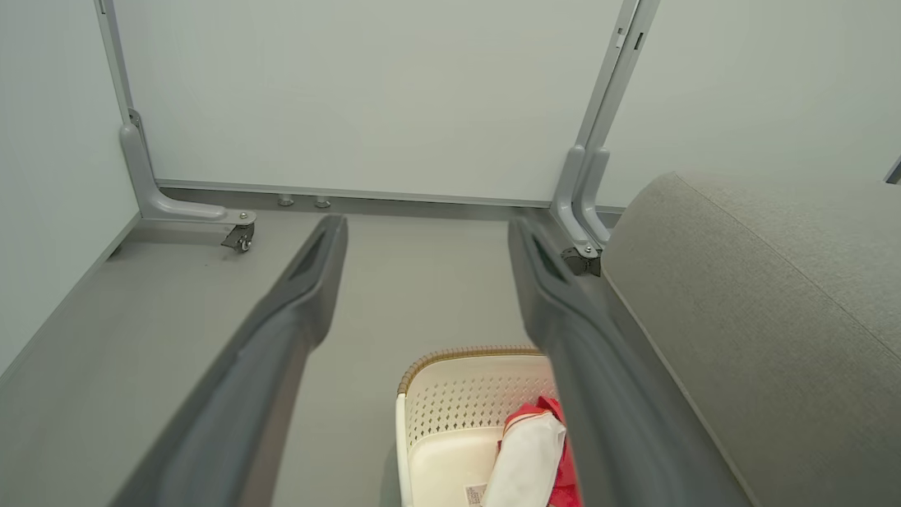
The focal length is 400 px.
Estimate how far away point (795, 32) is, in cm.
83.9
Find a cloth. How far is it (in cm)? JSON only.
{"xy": [519, 490], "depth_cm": 44.6}
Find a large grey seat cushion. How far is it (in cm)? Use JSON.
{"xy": [774, 278], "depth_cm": 44.1}
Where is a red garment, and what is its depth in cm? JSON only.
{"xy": [544, 406], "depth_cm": 52.3}
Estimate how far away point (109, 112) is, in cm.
63.9
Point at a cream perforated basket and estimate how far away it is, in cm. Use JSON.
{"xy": [468, 385], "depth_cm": 51.9}
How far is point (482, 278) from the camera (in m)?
0.85
